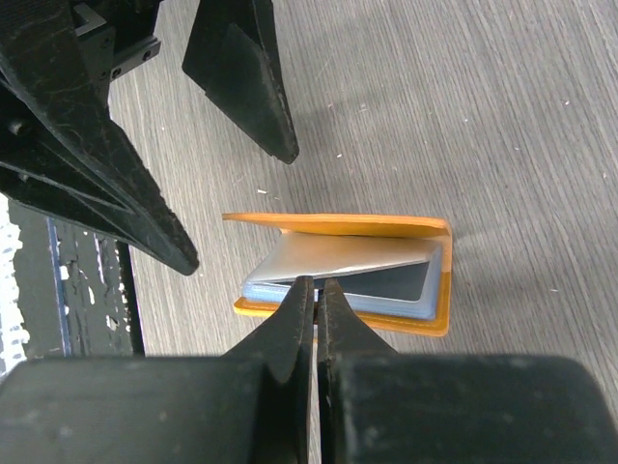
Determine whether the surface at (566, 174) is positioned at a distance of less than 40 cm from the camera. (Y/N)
Y
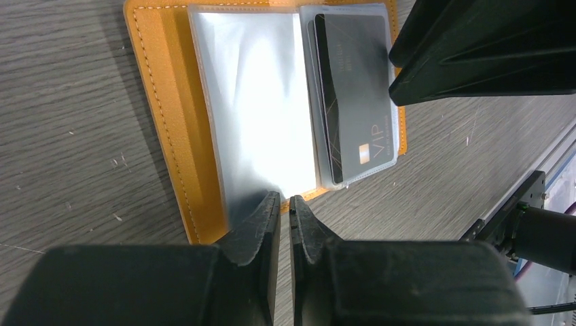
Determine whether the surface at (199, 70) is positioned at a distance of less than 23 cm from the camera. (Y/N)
Y
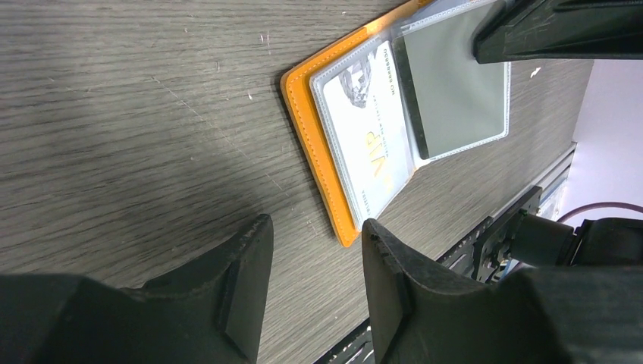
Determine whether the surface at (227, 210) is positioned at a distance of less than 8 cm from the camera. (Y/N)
N
